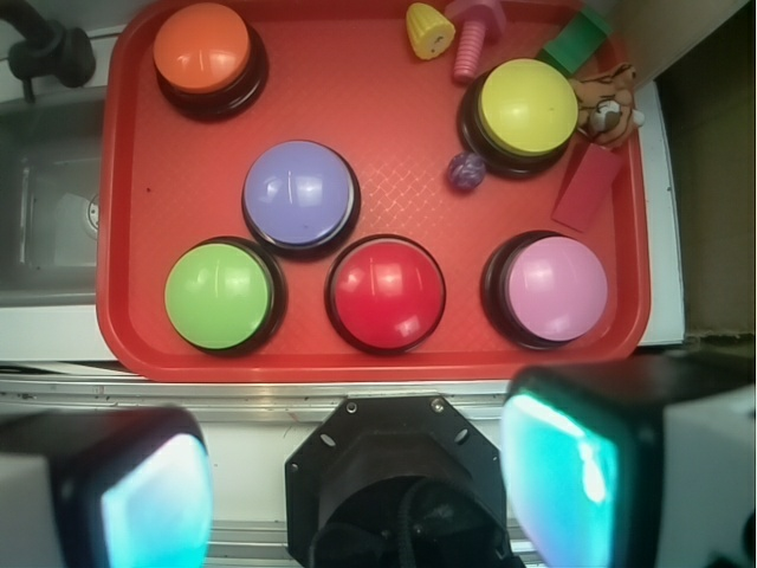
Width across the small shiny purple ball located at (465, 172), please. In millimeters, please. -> ~28 millimeters
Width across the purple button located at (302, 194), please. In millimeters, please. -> ~76 millimeters
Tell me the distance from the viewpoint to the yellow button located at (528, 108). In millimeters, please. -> ~260 millimeters
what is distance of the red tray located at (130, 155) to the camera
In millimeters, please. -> ~293 millimeters
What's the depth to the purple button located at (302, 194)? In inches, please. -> ~10.2 inches
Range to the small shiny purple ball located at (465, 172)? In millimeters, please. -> ~270 millimeters
